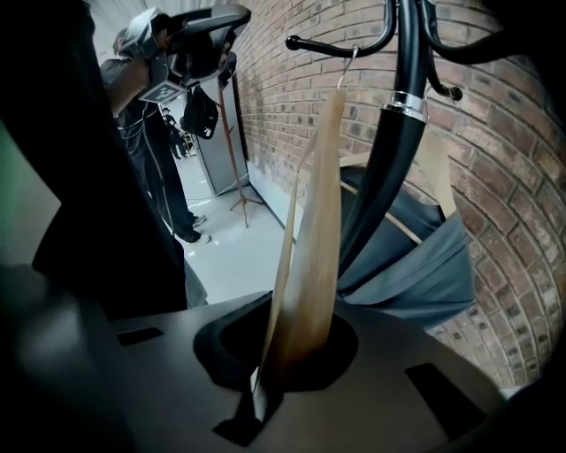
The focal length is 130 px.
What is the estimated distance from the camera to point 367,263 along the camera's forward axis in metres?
0.26

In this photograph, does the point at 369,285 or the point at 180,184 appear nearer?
the point at 369,285

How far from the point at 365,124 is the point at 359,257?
42.2 centimetres

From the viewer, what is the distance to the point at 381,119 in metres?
0.10

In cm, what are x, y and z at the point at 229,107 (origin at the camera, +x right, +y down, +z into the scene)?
(-57.0, -129.1, 113.0)

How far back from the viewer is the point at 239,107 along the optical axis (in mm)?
1210

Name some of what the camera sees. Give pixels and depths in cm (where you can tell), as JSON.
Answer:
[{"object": "black coat rack", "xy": [389, 168], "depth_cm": 11.9}, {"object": "pale wooden hanger", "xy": [312, 257]}, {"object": "grey garment", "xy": [425, 264]}]

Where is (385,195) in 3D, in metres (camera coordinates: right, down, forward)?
(0.130, -0.036, 0.141)

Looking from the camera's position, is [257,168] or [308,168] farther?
[257,168]

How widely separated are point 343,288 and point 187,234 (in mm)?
1241

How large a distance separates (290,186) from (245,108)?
103.5 centimetres

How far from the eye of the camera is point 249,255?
1.09 meters

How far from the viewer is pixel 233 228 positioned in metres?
1.30

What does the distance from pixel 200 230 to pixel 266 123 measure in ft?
3.91

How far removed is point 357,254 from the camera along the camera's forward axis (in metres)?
0.24

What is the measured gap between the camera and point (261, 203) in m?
1.54

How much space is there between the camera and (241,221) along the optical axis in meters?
1.36

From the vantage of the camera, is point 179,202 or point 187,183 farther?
point 187,183
